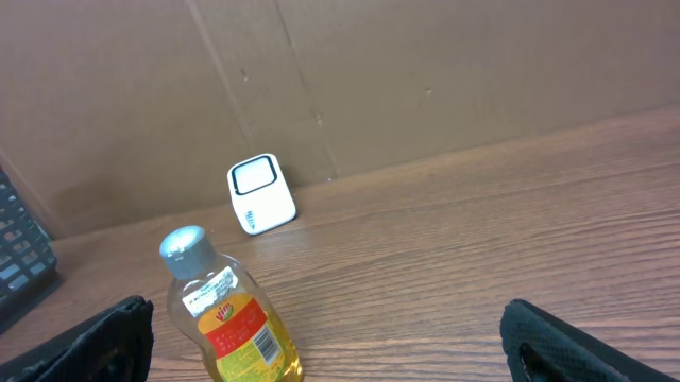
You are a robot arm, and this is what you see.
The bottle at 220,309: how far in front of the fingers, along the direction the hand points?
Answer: 0.101 m
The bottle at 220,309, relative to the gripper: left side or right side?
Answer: left
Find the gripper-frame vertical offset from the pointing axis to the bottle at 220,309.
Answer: down 0.095 m
